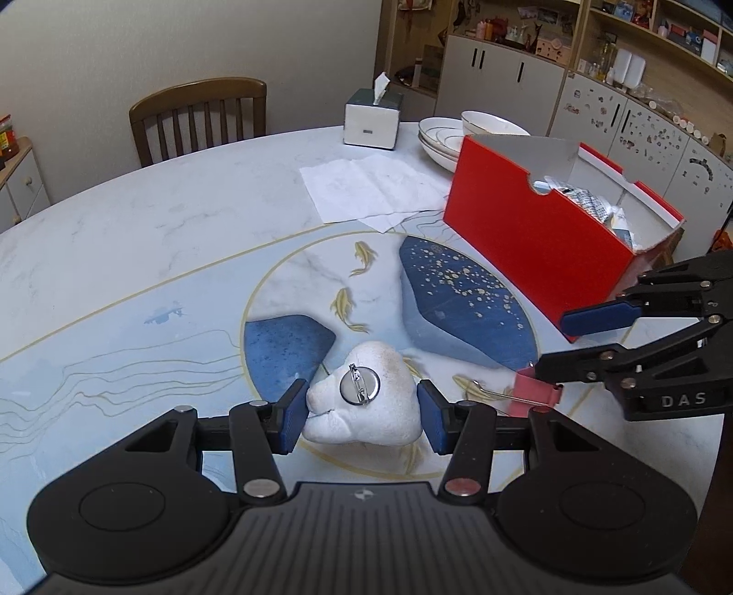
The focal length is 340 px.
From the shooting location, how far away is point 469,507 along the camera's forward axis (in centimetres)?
5.2

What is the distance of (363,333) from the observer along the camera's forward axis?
0.866 ft

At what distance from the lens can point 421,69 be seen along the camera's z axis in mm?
2348

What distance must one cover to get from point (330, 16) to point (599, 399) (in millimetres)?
1323

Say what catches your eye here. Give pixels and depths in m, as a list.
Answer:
- table [137,256]: 0.301 m
- red box [540,248]: 0.278 m
- white plush brooch [366,396]: 0.143 m
- clip [536,392]: 0.182 m
- tissue box [373,121]: 0.486 m

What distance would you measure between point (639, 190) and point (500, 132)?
240 mm

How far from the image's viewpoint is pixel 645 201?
1.144ft

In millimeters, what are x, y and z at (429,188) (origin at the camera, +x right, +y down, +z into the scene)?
(90, -155, 432)

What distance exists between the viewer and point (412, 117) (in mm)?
2650

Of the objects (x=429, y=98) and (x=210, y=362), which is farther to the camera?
(x=429, y=98)

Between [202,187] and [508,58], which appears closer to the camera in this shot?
[202,187]

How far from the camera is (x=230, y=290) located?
282 mm

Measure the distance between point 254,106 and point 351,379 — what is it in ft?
3.493

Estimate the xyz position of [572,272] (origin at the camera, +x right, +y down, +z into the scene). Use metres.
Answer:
(0.180, -0.028, 0.253)

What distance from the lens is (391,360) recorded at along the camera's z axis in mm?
155

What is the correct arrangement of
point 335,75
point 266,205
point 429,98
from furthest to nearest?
1. point 429,98
2. point 335,75
3. point 266,205

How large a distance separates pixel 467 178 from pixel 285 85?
1.021m

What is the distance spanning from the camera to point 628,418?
11.0 cm
